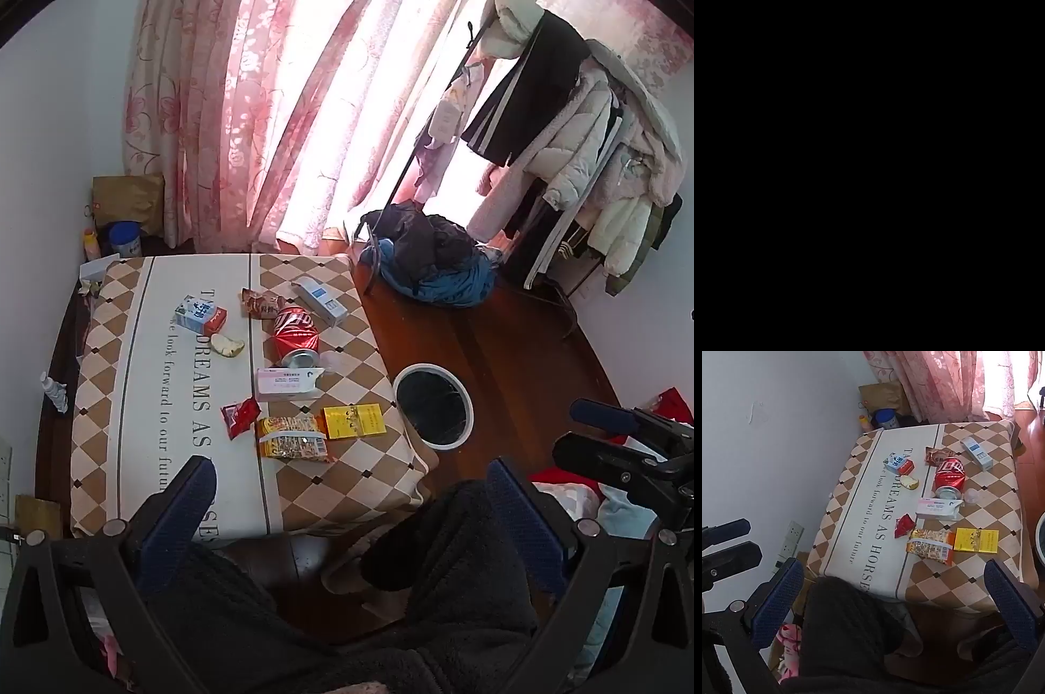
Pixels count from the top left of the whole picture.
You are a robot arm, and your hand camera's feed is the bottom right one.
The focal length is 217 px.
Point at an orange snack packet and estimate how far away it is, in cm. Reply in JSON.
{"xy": [931, 546], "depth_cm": 47.7}
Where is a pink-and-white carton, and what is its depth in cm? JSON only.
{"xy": [938, 507], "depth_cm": 51.3}
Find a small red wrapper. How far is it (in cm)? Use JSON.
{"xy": [903, 525], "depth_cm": 52.7}
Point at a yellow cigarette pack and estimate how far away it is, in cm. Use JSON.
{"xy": [977, 540], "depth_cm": 45.7}
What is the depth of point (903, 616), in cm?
74.9
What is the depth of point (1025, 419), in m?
1.131
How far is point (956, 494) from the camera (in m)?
0.507
